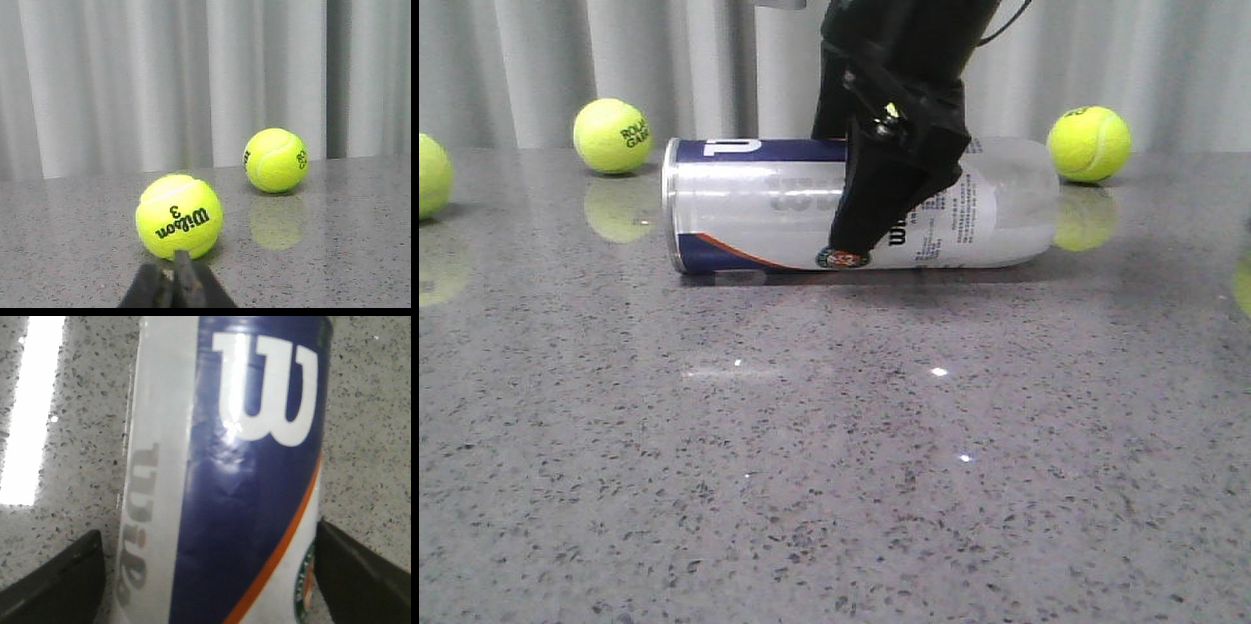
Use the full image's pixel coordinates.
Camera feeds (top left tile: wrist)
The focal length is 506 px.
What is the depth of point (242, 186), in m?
0.585
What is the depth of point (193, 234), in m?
0.373
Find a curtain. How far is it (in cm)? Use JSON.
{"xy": [78, 57], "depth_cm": 66.6}
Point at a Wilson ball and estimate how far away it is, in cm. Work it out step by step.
Location: (178, 216)
Endpoints: (136, 216), (223, 216)
Apparent size = 223 - 136 = 87 px
True size ≈ 6.7 cm
Distance = focal length * true size / apparent size = 506 * 6.7 / 87 = 39.0 cm
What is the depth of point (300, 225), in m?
0.453
